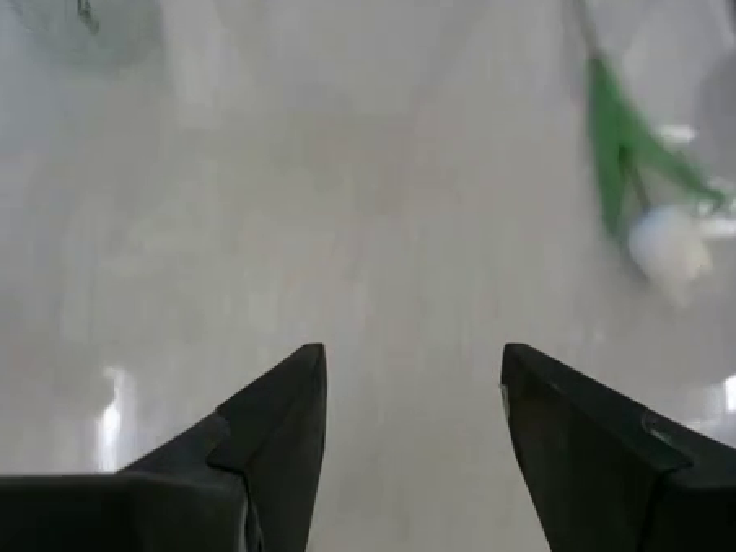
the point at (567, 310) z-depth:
0.285 metres
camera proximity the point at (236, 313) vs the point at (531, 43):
the point at (236, 313)
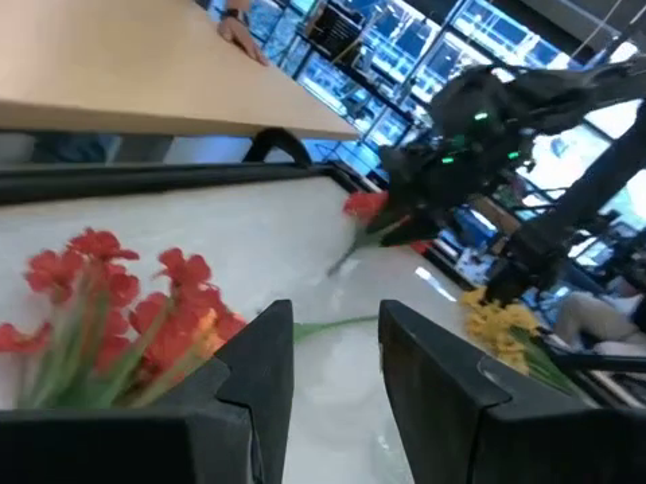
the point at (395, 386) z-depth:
0.093 metres
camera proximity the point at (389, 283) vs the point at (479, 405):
the point at (479, 405)
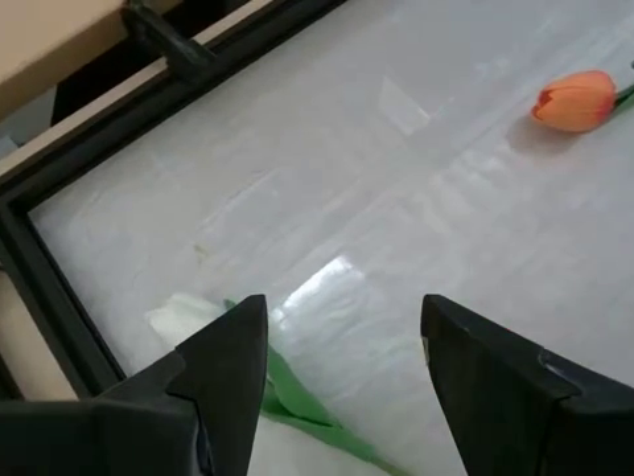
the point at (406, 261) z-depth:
0.278 metres
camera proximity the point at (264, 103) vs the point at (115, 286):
the point at (115, 286)
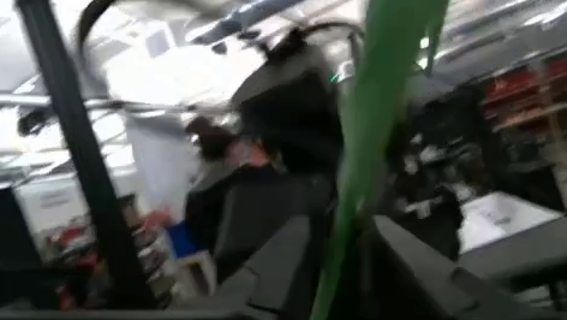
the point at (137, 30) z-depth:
3.605 metres
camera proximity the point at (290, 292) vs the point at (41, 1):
the point at (290, 292)
